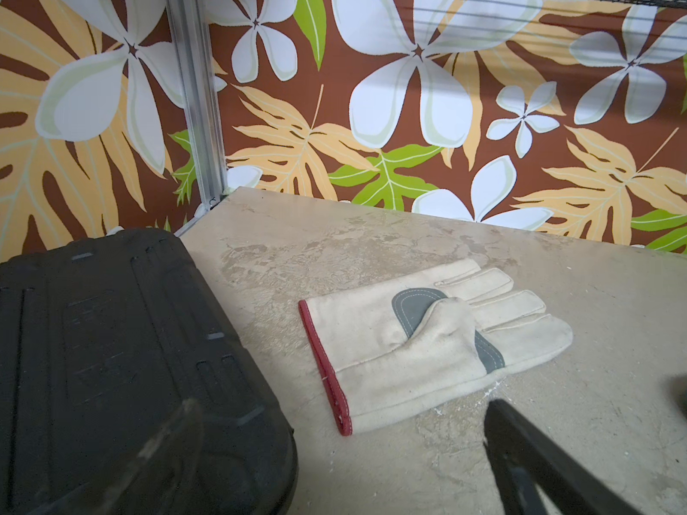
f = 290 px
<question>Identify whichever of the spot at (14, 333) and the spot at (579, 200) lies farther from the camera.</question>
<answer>spot at (579, 200)</answer>
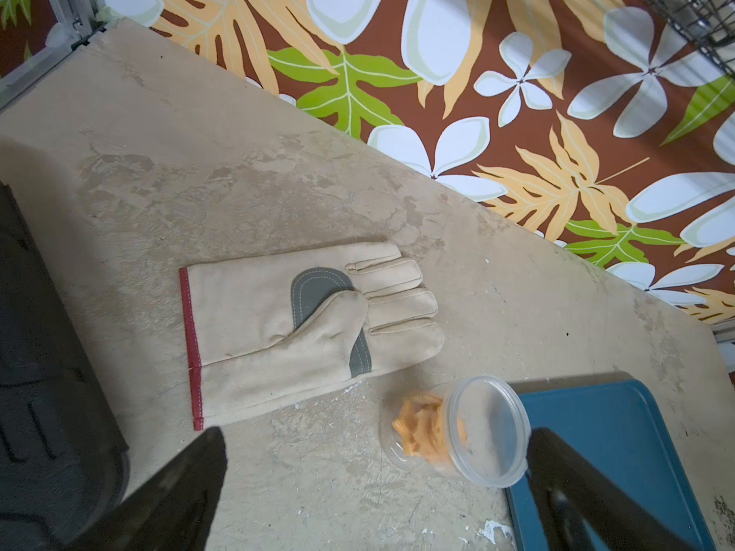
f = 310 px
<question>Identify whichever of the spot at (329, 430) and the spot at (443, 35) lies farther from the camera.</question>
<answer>spot at (443, 35)</answer>
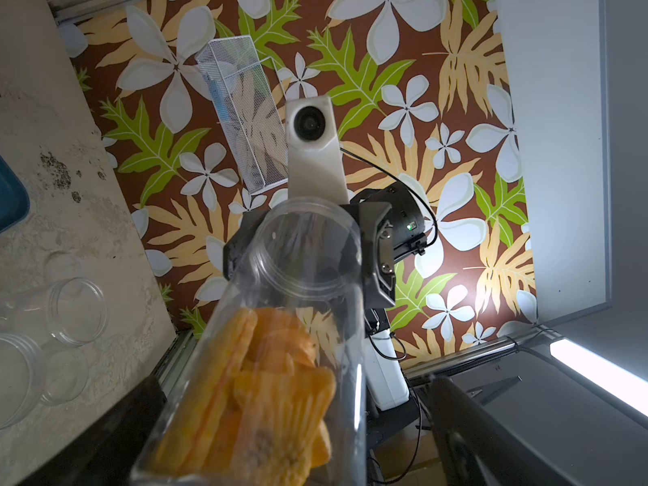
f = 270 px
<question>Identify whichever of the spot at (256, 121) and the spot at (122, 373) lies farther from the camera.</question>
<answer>spot at (256, 121)</answer>
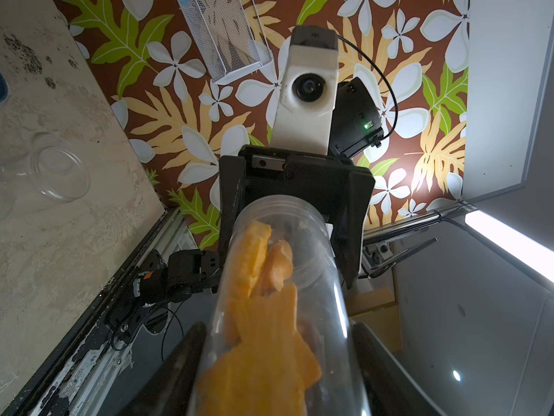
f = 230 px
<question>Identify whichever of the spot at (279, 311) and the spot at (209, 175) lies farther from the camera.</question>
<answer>spot at (209, 175)</answer>
